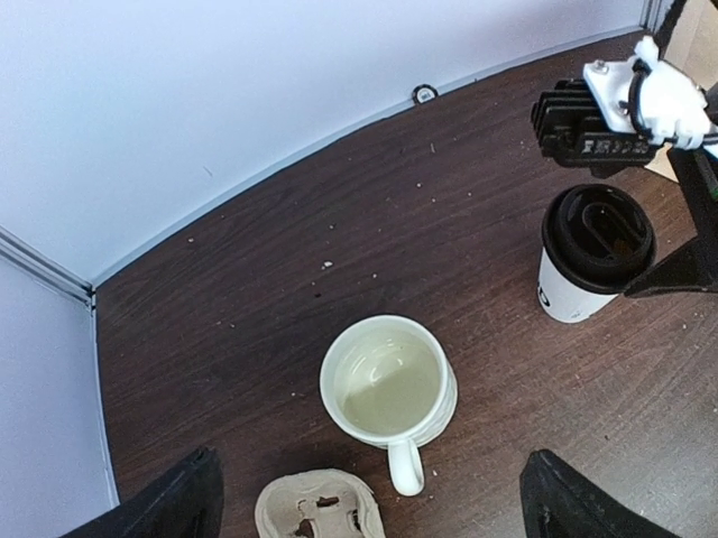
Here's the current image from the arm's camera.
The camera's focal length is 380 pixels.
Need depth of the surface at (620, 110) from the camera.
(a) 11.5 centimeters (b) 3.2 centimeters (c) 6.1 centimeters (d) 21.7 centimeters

(a) 11.5 centimeters

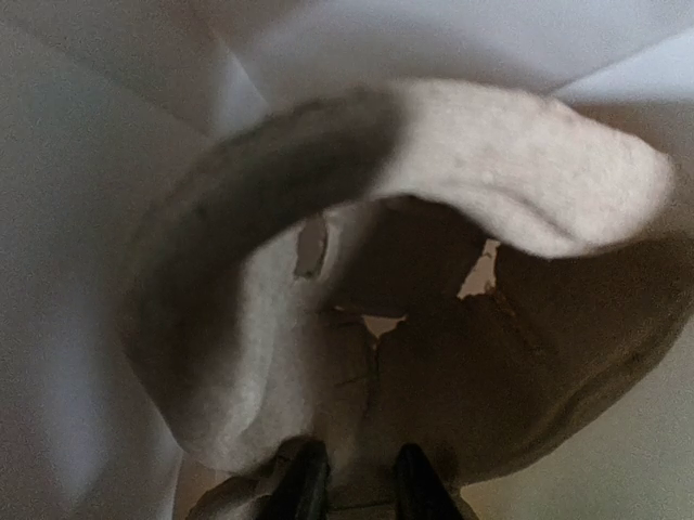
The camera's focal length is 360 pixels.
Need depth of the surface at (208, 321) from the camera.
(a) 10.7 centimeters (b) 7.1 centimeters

(b) 7.1 centimeters

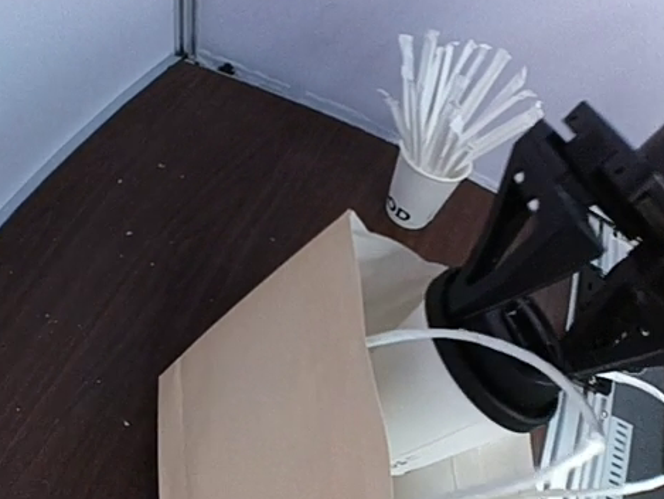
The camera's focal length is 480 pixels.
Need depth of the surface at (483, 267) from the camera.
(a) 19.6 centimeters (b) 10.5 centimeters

(a) 19.6 centimeters

